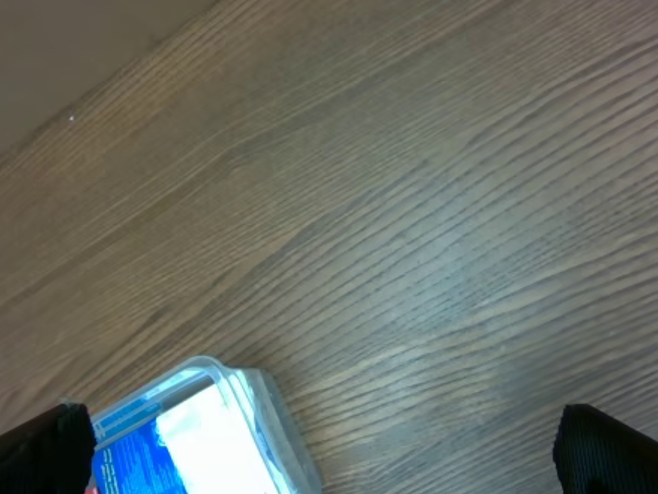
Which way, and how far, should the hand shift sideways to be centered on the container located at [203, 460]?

8.5 centimetres to the left

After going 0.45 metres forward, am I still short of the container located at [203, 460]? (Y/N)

N

